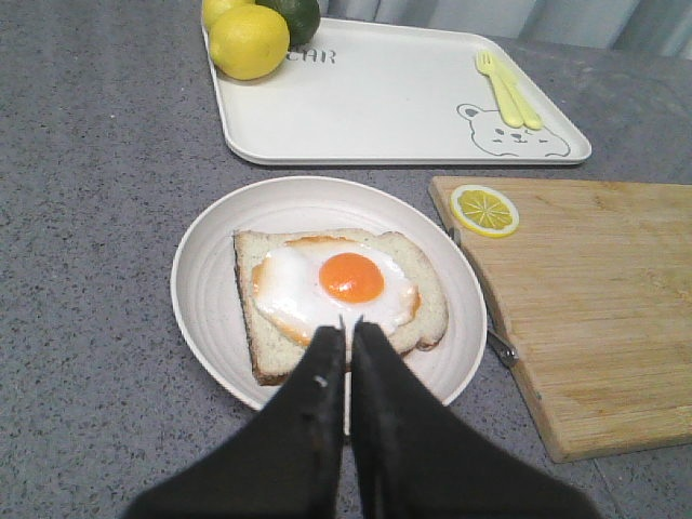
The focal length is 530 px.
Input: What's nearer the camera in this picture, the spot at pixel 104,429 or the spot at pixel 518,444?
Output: The spot at pixel 104,429.
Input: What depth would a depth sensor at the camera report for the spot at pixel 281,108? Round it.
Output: 50 cm.
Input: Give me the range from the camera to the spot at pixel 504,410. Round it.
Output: 33 cm.
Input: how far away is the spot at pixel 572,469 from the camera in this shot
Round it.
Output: 31 cm.
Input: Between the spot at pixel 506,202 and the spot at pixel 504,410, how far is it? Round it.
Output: 19 cm.
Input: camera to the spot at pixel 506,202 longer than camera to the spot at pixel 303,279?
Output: Yes.
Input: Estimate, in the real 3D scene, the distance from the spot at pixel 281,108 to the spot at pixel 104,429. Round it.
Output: 33 cm.
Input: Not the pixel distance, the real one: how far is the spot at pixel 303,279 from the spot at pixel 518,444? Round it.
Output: 16 cm.
